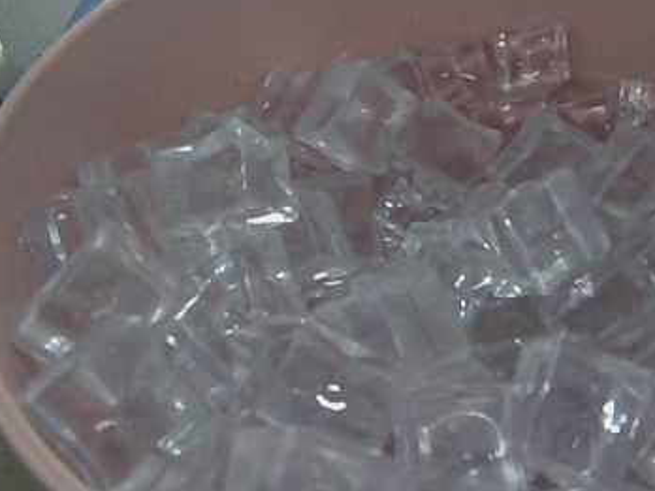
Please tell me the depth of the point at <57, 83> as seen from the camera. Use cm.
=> I'd say 20.8 centimetres.
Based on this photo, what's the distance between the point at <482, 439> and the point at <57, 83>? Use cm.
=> Just about 12.9 centimetres.
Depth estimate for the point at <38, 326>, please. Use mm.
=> Approximately 177 millimetres.
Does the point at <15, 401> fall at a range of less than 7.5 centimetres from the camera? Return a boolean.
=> false
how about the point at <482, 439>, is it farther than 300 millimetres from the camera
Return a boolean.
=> false
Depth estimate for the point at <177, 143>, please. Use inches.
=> Close to 8.8 inches.
